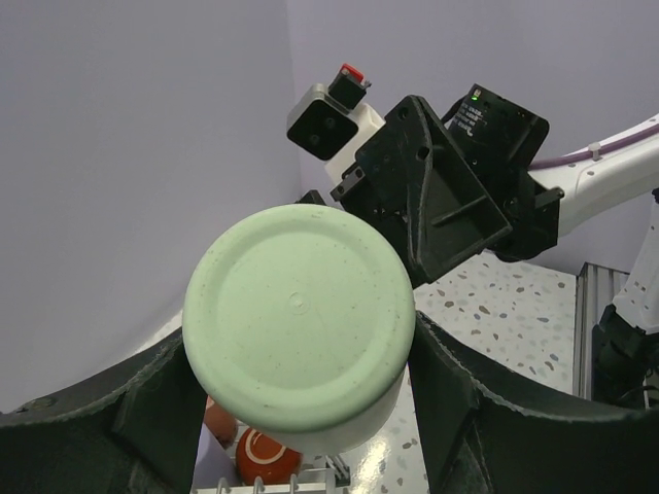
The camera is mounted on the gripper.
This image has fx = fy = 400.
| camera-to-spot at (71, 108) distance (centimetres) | 53.3 |
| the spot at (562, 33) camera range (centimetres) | 69.3 |
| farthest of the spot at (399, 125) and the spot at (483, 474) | spot at (399, 125) |
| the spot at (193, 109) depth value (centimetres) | 72.1 |
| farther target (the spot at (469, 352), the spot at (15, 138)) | spot at (15, 138) |
